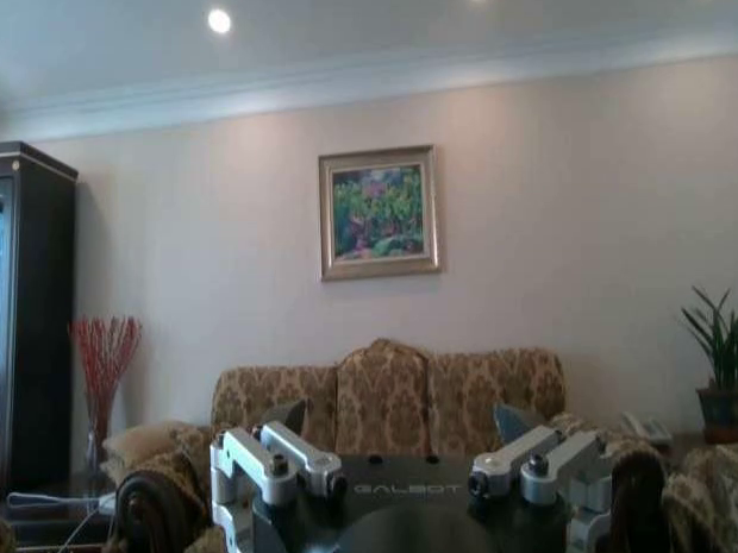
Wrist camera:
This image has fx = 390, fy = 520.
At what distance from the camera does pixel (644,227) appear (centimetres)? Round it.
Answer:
244
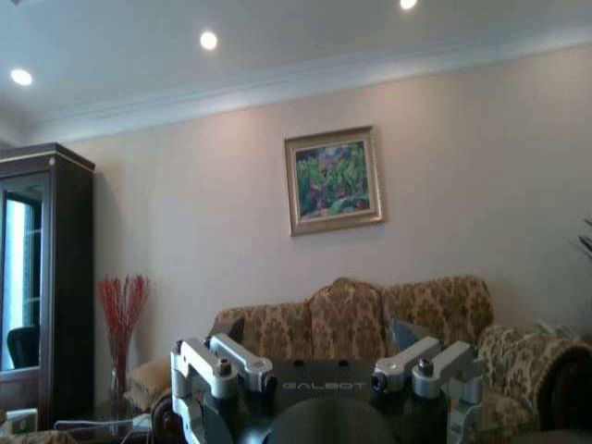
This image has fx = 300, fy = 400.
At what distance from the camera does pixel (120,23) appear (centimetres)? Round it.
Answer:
211
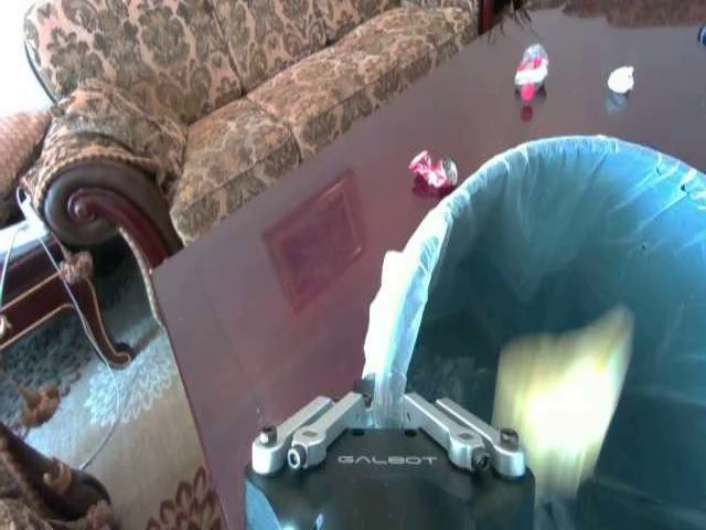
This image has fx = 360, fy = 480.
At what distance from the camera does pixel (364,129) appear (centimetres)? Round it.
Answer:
112
